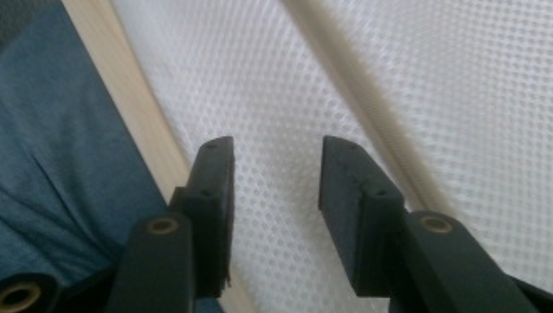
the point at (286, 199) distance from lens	15 cm
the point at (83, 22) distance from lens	19 cm
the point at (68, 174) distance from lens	23 cm
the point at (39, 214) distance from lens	22 cm
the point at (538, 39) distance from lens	16 cm
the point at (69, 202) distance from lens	22 cm
